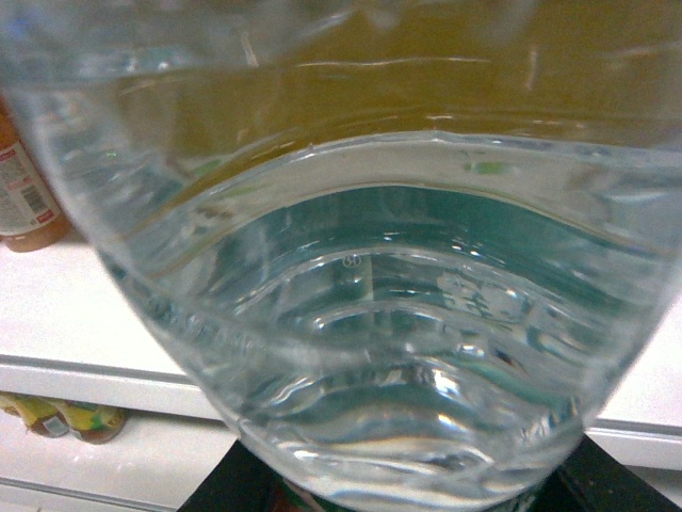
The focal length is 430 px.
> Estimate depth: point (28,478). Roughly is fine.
About 54 centimeters.
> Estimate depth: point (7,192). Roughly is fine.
About 38 centimeters.
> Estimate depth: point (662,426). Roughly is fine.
About 25 centimeters.
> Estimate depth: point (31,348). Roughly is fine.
About 33 centimeters.
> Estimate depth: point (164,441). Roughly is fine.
About 57 centimeters.
